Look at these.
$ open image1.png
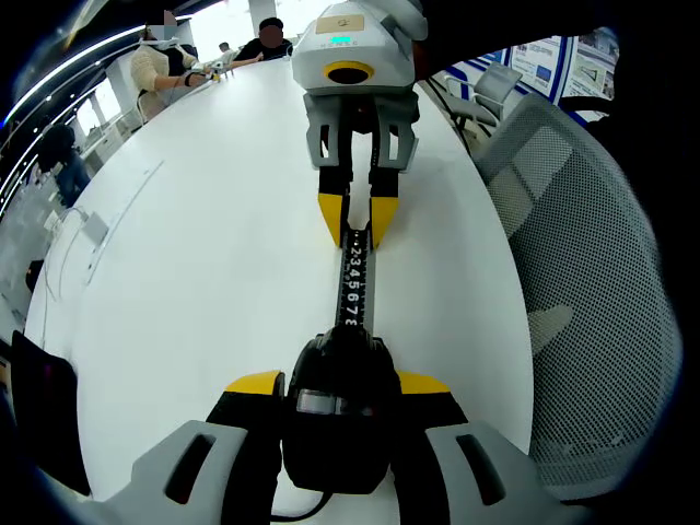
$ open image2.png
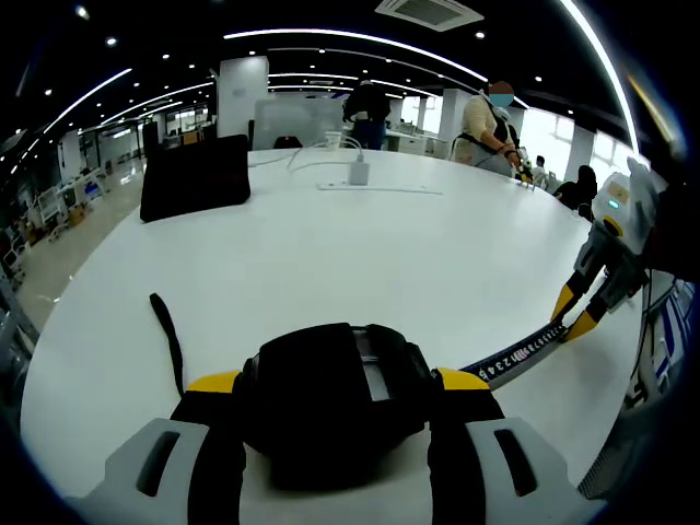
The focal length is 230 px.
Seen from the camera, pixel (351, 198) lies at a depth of 0.439 m.
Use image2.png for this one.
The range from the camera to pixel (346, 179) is 0.543 m.
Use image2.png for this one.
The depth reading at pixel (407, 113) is 5.388 m.
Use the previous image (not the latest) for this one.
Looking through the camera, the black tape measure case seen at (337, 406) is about 0.078 m away.
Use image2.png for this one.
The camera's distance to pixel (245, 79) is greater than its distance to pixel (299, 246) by 3.029 m.
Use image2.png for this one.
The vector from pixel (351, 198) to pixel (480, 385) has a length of 0.408 m.
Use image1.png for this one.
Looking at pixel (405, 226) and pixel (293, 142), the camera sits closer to pixel (405, 226).
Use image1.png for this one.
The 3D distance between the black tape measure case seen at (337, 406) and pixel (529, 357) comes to 0.190 m.
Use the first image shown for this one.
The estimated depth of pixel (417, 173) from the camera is 0.268 m.
